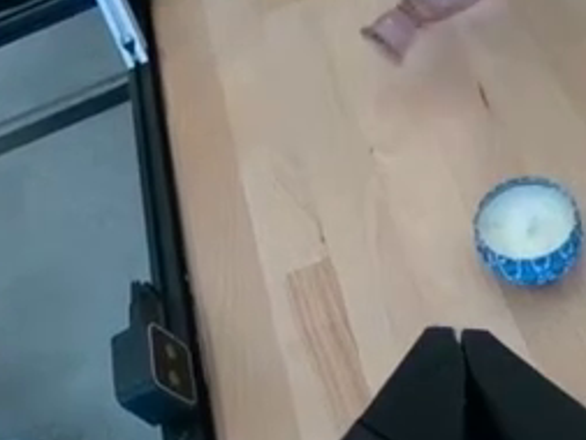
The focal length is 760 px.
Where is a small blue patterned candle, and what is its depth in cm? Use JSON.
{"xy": [526, 223], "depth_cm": 44.0}
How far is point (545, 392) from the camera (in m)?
0.083
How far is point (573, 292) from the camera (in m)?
0.441
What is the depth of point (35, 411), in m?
1.482
